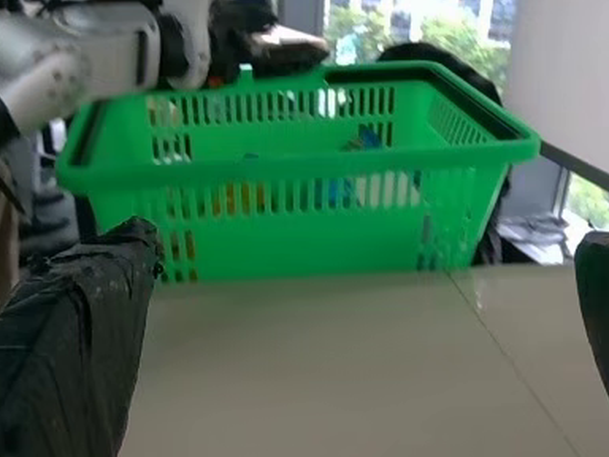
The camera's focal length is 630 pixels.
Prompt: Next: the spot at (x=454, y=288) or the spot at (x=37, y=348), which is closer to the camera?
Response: the spot at (x=37, y=348)

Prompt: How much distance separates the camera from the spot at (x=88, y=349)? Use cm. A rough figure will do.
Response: 7 cm

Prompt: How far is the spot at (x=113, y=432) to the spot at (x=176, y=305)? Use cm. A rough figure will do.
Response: 44 cm

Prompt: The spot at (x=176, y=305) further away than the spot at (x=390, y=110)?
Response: no

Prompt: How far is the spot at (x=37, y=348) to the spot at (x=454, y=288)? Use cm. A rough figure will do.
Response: 53 cm

